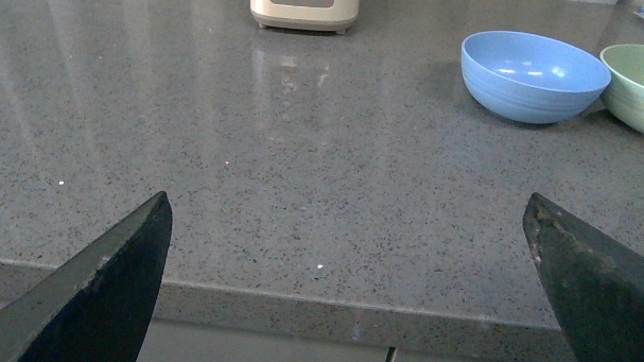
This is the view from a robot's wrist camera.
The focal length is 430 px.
need to line the fingers up with the blue bowl at pixel (512, 86), which way, left or right?
right

How far ahead, along the approach direction, is the blue bowl at pixel (512, 86) from the gripper fingers, in mm? Digits only.
249

What left-right shift would put the TCP in line with the green bowl at pixel (624, 96), in mm?
right by 284

What advance is still needed to bring the fingertips level with the green bowl at pixel (624, 96), in mm? Digits only.
264

